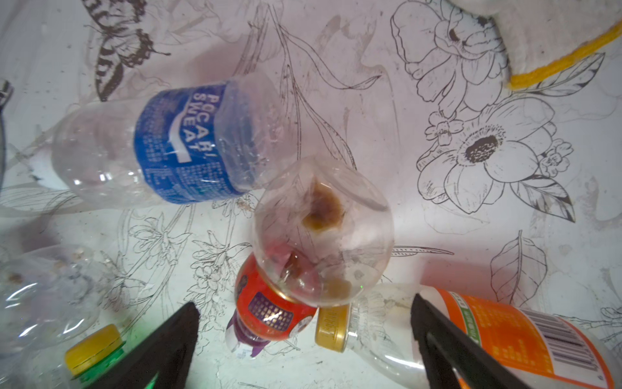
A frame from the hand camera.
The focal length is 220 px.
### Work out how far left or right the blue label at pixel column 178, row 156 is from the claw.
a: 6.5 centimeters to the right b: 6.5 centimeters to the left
b

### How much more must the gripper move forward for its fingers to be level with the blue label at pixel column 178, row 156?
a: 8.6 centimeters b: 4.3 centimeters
b

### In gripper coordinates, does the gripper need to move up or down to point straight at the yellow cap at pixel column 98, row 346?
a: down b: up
a

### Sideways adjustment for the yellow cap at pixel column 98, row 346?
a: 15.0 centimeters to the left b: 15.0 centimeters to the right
a

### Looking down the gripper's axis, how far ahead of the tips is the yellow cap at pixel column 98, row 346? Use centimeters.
3.1 centimeters

